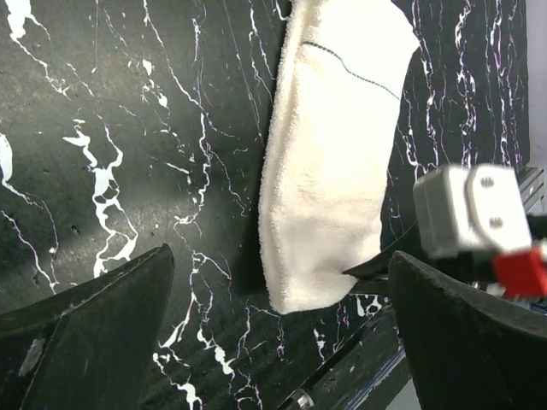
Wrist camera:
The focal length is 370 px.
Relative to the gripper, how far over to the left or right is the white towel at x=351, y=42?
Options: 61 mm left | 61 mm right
61 mm right
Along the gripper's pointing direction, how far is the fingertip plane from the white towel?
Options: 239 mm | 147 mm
239 mm
